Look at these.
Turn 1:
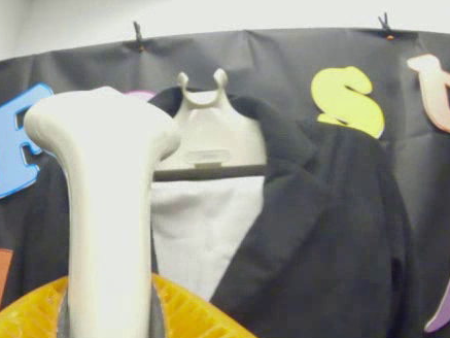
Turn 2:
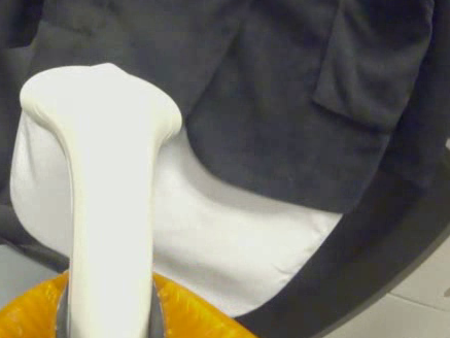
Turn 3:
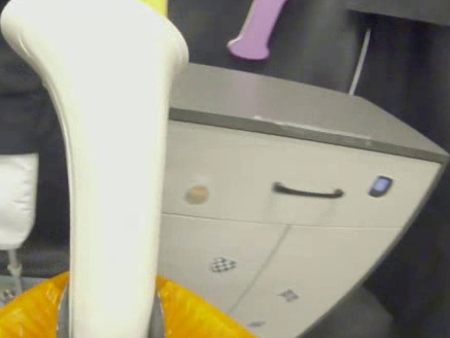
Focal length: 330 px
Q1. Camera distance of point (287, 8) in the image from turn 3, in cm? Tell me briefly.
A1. Roughly 88.8 cm.

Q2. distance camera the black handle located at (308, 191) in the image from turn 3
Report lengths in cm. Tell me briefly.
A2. About 48.4 cm from the camera.

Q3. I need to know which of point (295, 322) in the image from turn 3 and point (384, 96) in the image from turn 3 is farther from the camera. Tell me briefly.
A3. point (384, 96) in the image from turn 3

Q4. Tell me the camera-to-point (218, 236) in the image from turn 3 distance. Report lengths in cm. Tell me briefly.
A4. Close to 50.1 cm.

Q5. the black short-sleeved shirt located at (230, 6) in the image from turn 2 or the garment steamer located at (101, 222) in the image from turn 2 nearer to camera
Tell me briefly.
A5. the garment steamer

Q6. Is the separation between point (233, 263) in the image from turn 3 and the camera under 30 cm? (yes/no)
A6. no

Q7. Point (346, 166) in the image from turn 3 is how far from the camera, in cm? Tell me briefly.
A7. The depth is 47.3 cm.

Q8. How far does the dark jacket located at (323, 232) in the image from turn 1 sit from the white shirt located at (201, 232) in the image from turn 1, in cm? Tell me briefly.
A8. Looks like 12.1 cm.

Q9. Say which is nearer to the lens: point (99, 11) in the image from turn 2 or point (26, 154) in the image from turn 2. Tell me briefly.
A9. The closer one is point (99, 11) in the image from turn 2.

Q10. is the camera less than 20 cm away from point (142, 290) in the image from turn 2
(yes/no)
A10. yes

